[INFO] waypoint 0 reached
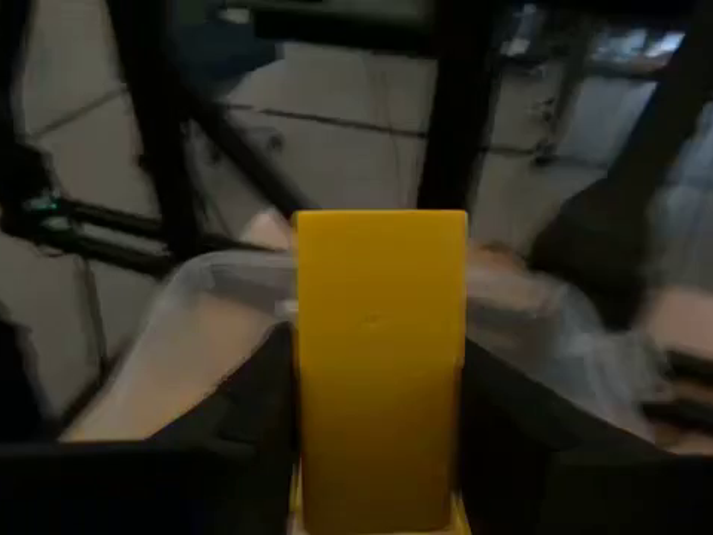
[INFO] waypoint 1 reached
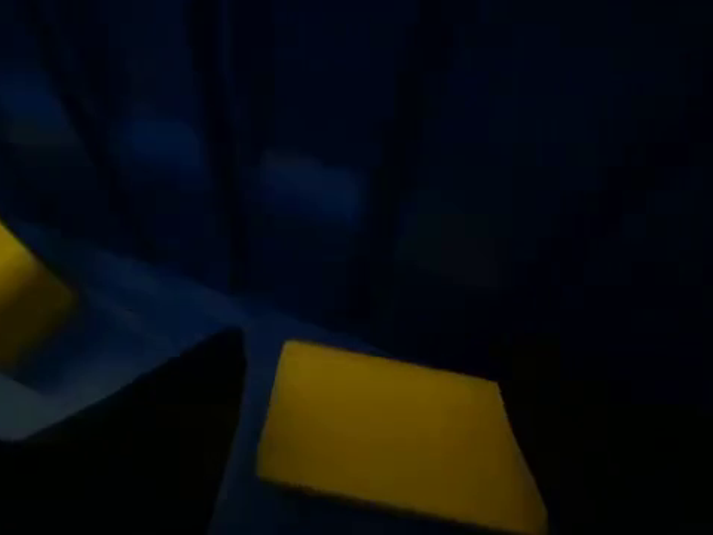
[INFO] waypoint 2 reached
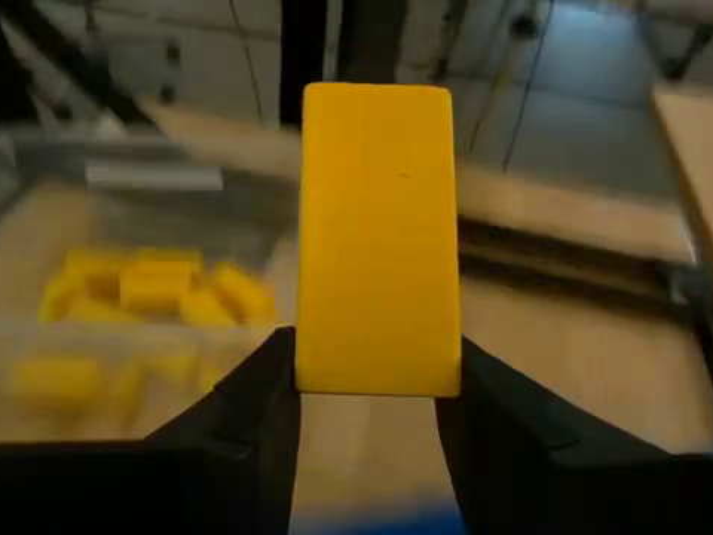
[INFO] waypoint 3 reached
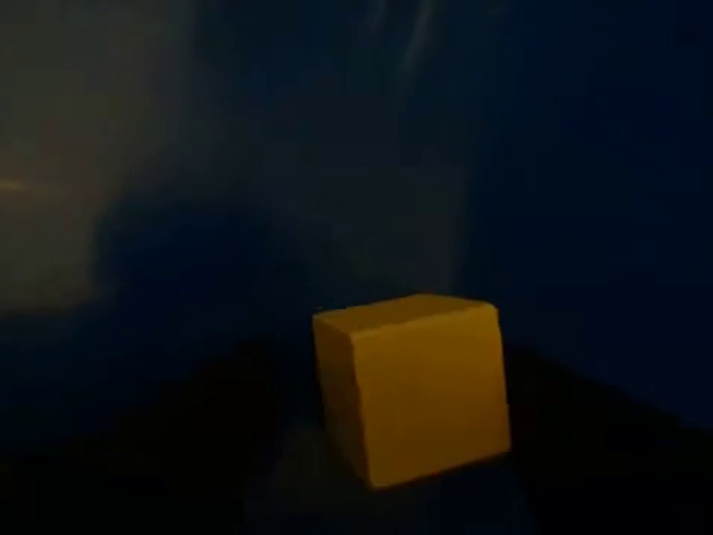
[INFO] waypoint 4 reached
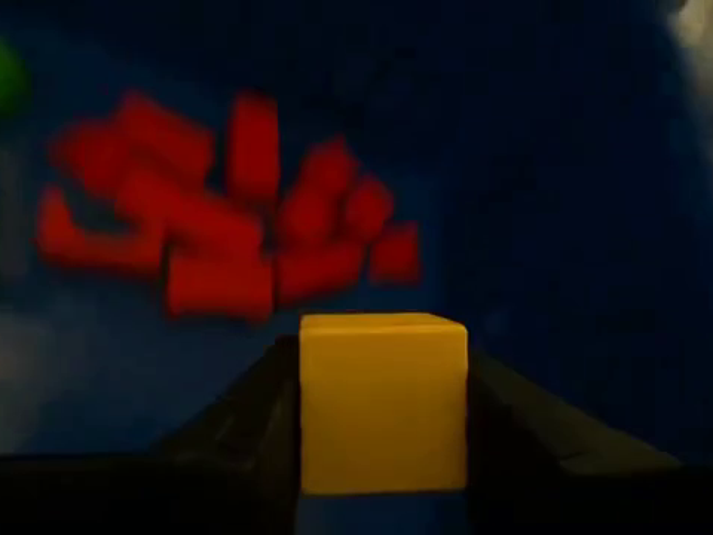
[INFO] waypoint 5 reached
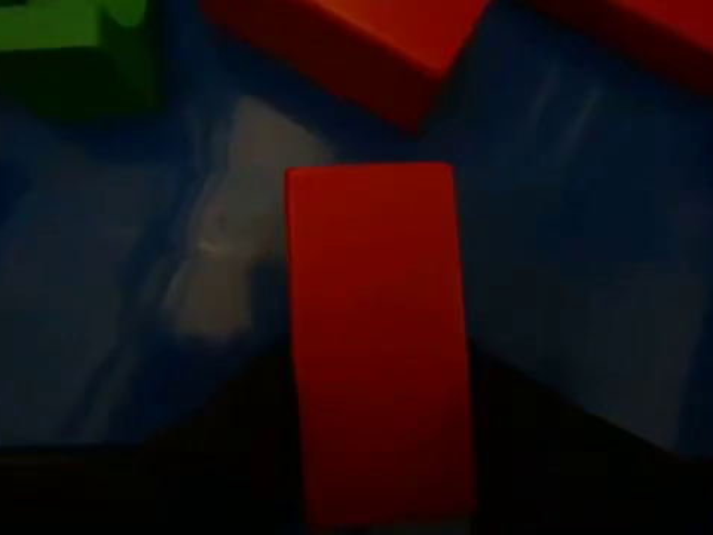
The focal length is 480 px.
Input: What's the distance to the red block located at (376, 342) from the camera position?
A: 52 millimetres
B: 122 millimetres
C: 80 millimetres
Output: C
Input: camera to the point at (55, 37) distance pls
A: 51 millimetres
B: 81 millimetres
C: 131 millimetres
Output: B
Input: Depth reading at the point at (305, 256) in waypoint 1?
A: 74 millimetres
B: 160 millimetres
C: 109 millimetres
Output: C
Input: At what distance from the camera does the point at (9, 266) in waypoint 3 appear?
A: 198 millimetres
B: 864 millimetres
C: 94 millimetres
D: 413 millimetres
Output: C
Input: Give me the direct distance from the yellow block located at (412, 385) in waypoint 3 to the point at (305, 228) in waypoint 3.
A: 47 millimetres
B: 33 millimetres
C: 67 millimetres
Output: A
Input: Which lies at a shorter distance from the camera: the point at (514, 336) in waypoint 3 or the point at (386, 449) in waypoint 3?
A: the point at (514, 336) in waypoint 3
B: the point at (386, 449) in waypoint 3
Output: B
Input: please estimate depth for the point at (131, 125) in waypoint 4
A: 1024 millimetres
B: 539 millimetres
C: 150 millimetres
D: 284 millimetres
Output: D
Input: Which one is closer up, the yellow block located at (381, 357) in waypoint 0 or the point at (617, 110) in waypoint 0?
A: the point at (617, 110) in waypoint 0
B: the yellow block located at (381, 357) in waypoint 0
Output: B
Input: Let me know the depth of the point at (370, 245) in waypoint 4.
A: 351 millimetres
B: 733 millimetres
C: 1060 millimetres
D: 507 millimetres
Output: A
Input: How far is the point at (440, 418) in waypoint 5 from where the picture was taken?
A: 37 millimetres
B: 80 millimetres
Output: B
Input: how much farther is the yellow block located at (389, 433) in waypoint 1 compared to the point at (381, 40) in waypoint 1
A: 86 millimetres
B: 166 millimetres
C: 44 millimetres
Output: C
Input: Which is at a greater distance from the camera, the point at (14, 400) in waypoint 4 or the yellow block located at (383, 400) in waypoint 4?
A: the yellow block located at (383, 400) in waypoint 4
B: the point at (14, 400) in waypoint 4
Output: B
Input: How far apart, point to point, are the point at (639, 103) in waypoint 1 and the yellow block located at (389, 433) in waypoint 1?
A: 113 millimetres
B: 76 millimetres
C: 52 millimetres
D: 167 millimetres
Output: B
